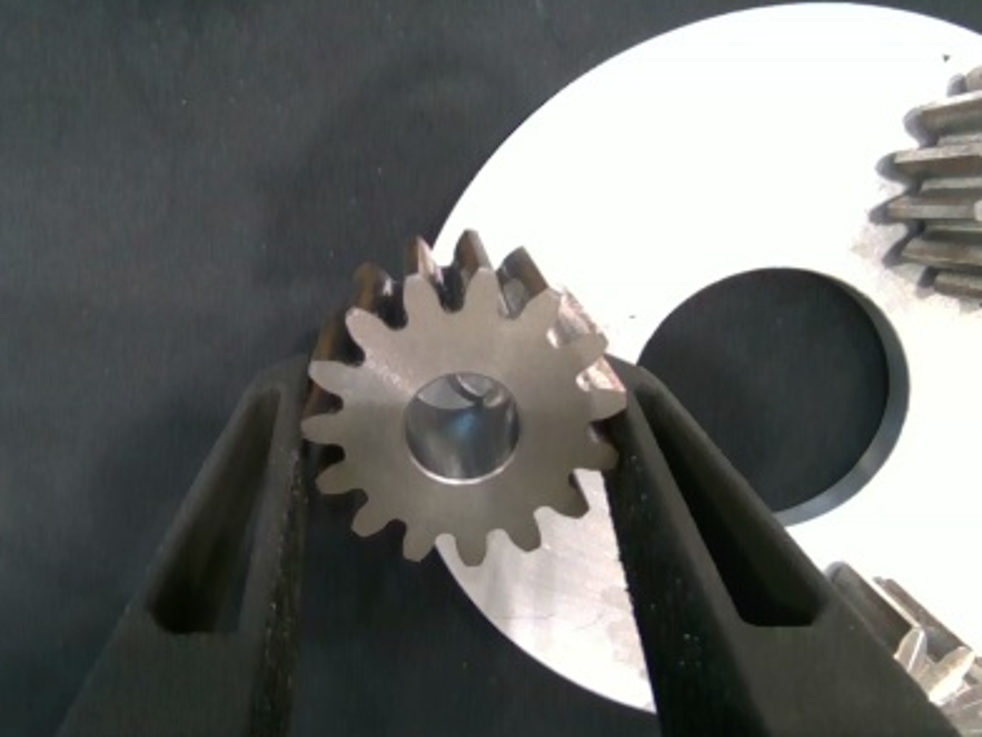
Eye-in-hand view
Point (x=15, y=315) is 0.0 cm above the work surface.
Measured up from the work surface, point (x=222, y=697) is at 10.1 cm.
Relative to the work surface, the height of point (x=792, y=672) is 9.4 cm.
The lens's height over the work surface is 16.1 cm.
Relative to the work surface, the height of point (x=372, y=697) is 0.0 cm.
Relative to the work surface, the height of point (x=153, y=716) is 10.4 cm.
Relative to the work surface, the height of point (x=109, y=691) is 10.2 cm.
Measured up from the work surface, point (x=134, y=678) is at 10.1 cm.
